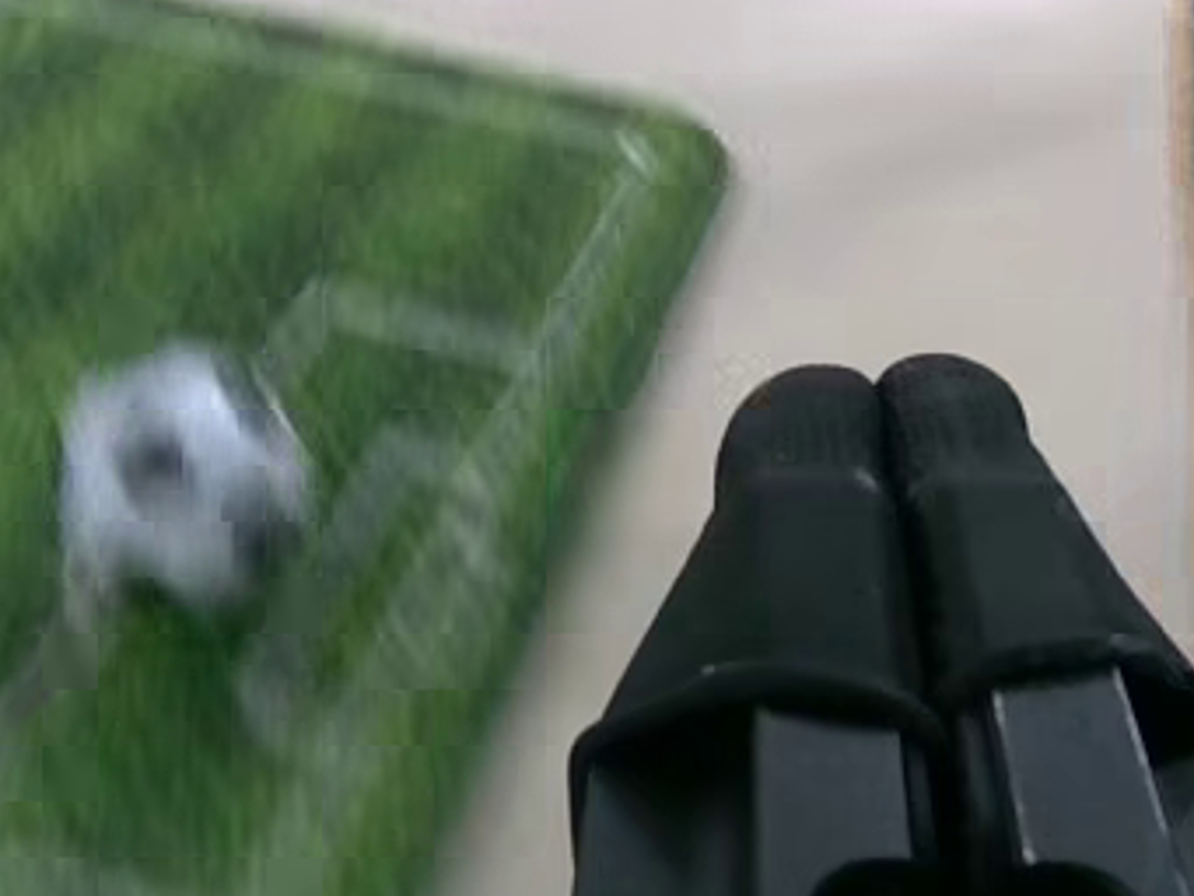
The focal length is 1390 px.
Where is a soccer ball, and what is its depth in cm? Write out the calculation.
Position in the image: (183, 456)
Edge pixels: (64, 477), (309, 477)
Size in pixels = 309 - 64 = 245 px
True size: about 2.4 cm
Distance from the camera = focal length * true size / size in pixels = 1390 * 2.4 / 245 = 13.6 cm
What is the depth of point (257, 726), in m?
0.130
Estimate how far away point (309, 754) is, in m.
0.128
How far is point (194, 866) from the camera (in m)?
0.119
